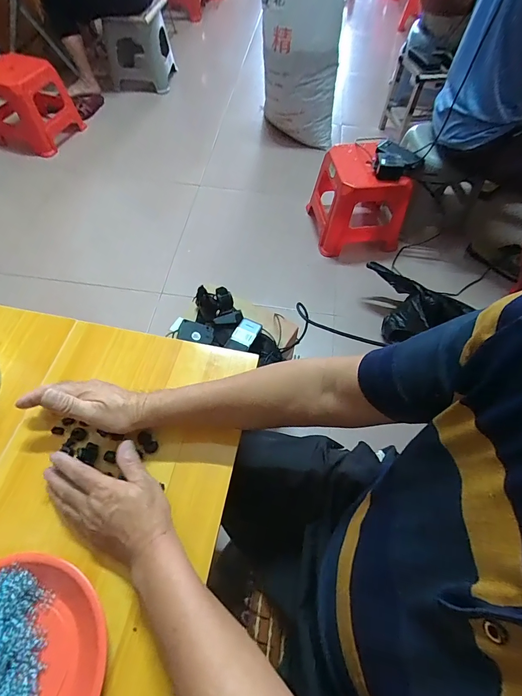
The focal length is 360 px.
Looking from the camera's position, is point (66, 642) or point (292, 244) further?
point (292, 244)

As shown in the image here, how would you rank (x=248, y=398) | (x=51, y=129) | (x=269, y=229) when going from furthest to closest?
(x=51, y=129) → (x=269, y=229) → (x=248, y=398)

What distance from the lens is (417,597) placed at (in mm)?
277

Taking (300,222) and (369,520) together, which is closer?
(369,520)

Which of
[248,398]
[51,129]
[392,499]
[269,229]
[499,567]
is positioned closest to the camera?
[499,567]

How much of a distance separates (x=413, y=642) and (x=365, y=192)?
1.302 m

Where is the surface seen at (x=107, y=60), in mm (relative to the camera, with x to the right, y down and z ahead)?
(-884, -1657, 2056)

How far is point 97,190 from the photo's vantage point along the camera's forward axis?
5.129 feet

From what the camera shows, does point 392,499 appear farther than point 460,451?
Yes

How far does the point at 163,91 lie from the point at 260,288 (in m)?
1.570

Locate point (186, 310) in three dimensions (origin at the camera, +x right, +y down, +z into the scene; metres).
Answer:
(-0.279, -0.142, 1.336)

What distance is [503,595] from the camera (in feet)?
0.682

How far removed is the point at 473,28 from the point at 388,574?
57.22 inches

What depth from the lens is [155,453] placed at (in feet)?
1.547

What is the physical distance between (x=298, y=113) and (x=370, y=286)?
98.4 centimetres

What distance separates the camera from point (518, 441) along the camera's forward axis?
0.761 ft

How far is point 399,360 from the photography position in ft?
1.062

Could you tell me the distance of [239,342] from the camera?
32.90 inches

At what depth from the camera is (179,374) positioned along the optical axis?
0.542 metres

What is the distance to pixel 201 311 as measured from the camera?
907 millimetres

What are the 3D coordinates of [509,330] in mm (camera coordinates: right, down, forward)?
(171, -12, 246)

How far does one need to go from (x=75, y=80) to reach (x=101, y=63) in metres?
0.303

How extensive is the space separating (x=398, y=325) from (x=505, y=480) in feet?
3.311
